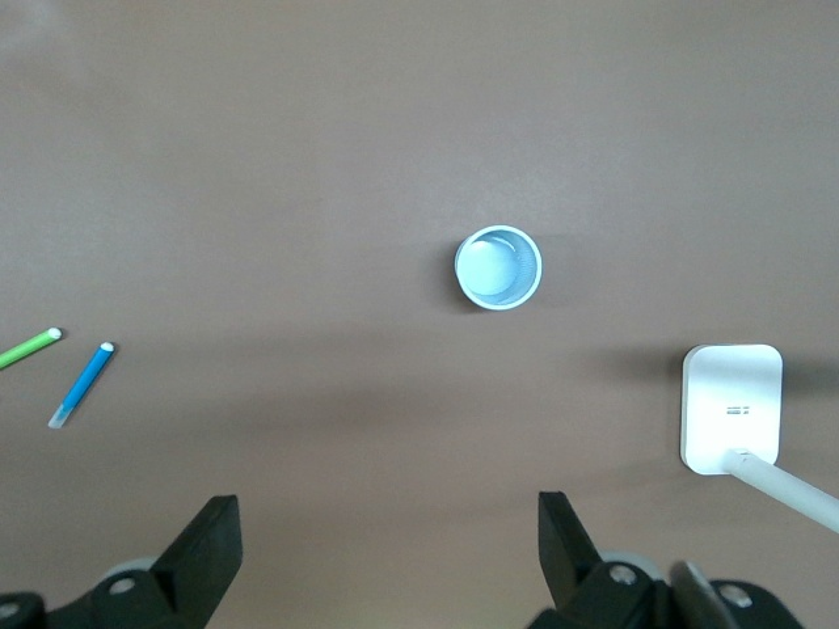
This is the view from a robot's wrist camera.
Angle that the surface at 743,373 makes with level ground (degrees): 2
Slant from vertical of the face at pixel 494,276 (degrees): 88
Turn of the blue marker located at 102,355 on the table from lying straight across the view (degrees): 52
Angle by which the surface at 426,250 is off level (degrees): 0
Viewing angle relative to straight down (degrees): 6
